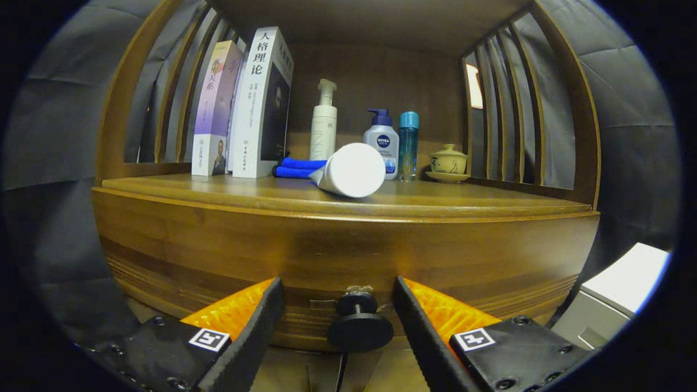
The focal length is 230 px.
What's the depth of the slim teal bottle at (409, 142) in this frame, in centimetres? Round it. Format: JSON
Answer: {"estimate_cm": 39}
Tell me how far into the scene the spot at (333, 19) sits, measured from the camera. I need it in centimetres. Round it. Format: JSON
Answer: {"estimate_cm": 34}
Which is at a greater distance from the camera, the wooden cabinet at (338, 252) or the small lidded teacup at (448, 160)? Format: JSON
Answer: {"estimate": "small lidded teacup"}
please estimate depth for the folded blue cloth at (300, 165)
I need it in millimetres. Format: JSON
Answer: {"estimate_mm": 316}
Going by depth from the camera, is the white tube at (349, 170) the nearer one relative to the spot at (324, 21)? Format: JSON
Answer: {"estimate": true}
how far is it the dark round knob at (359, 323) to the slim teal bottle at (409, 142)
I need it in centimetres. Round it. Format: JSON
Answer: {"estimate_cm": 35}
